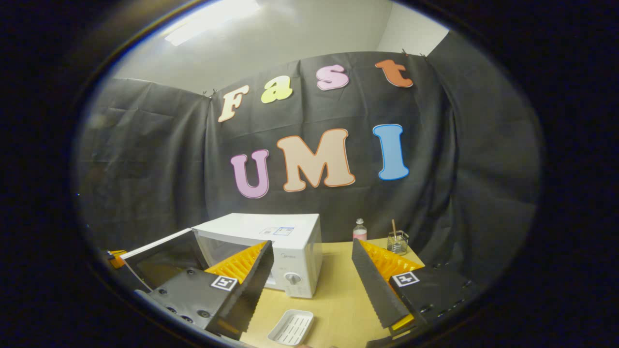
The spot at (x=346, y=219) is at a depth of 28.9 inches.
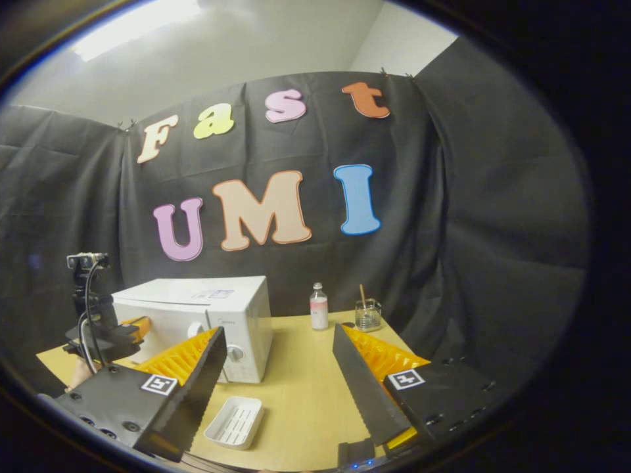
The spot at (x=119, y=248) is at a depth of 31.1 inches.
